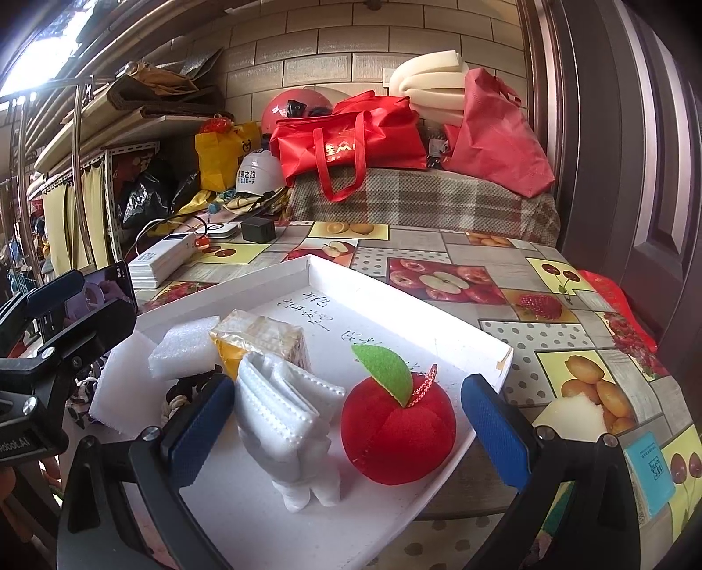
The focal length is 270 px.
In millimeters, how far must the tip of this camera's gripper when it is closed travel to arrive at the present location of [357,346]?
27

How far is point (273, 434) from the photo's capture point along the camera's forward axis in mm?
86

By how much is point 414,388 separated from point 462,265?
0.328 m

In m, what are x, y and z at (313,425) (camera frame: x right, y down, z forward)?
(-0.012, 0.044, 0.086)

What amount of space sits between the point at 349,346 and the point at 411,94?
27.88 inches

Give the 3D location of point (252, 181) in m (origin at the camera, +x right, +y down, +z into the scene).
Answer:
(-0.302, -0.370, 0.768)

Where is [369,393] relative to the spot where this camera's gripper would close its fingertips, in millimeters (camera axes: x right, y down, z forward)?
(11, 15, 11)

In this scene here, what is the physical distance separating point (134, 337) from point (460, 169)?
0.735m

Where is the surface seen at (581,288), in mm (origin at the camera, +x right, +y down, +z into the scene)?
(403, -16, 338)

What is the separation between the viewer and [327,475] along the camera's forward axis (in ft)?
0.349

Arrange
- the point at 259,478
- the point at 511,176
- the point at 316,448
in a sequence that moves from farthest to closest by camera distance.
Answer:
the point at 511,176, the point at 259,478, the point at 316,448

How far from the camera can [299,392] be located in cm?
10.3

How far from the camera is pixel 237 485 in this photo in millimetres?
122

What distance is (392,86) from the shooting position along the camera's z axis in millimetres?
587

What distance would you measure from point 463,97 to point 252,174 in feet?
2.210

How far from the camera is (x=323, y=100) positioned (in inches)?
27.35

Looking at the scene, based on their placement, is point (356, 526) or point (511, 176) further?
point (511, 176)

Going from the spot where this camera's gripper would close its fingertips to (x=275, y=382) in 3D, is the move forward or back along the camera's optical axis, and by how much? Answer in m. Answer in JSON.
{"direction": "back", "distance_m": 0.029}

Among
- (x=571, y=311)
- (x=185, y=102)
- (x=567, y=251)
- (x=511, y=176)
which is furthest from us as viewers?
(x=185, y=102)

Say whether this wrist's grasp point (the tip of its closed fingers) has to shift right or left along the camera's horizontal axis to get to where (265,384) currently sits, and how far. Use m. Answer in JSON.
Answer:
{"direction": "left", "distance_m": 0.032}

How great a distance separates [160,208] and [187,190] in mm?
121

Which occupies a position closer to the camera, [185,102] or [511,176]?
[511,176]

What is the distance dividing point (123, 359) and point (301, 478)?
15.4cm

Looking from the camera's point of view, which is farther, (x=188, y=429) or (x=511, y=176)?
(x=511, y=176)

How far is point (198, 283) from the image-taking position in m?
0.346

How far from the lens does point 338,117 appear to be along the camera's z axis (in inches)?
23.01

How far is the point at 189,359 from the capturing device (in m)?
0.159
